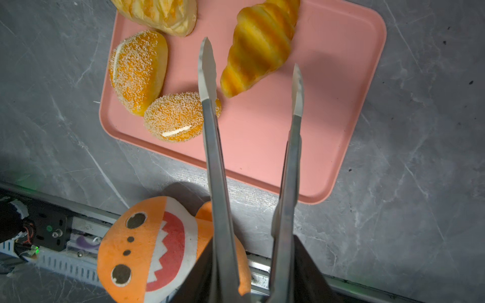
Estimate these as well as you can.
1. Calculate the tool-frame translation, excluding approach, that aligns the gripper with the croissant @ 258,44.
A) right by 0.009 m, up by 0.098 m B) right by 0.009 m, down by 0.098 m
A) right by 0.009 m, up by 0.098 m
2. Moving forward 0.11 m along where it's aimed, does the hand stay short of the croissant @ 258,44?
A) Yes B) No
A) Yes
